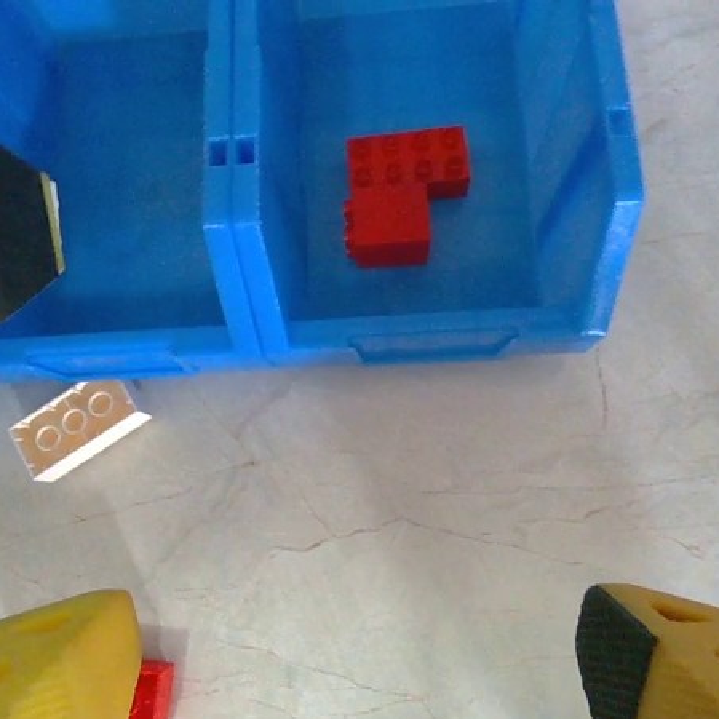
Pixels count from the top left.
Question: Would the centre of the photo get closer to the blue tray near (x=246, y=328) if the blue tray near (x=246, y=328) were nudged slightly leftward?
Options: yes | no
Answer: no

Question: Scanning the photo from left to right, which object comes up first: the loose cream brick near (x=77, y=429) or the red bricks near (x=397, y=192)?
Options: the loose cream brick | the red bricks
Answer: the loose cream brick

Question: When the loose cream brick near (x=77, y=429) is pulled away from the red bricks near (x=397, y=192), which side of the loose cream brick near (x=77, y=429) goes first, right or left?
Options: left | right
Answer: left

Question: If the camera rolled a full turn around its lens axis, which side of the image would the blue tray near (x=246, y=328) be on, left or right?
Options: right | left
Answer: left

